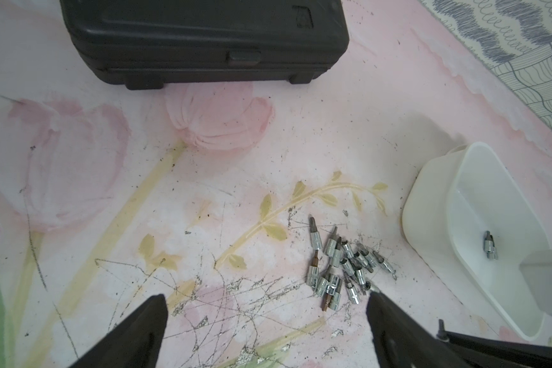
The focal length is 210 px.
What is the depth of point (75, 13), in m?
0.127
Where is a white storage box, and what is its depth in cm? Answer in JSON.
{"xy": [428, 204], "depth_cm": 26.4}
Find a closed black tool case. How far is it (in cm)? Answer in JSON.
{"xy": [197, 36], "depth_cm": 15.4}
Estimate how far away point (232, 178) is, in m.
0.217
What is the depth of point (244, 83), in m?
0.233
